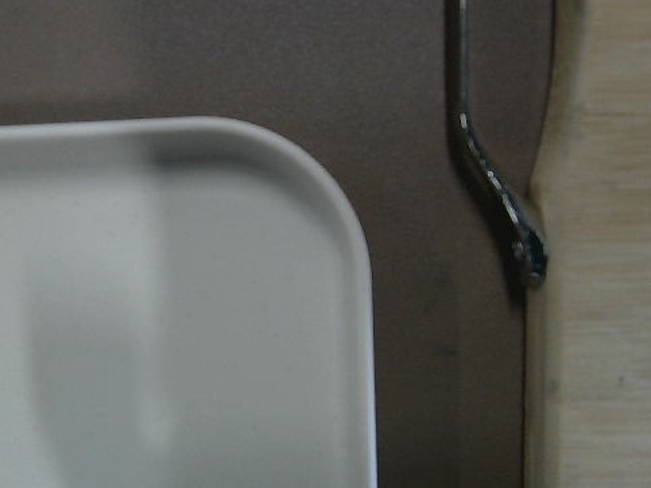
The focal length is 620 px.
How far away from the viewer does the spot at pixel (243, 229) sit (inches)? 5.5 in.
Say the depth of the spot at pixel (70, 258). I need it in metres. 0.139 m.
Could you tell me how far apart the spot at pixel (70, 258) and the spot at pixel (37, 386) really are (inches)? 1.2 in.
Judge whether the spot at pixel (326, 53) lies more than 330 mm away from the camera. No.
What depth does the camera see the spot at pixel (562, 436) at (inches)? 5.2 in.
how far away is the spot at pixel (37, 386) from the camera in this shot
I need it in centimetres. 14.2 cm.
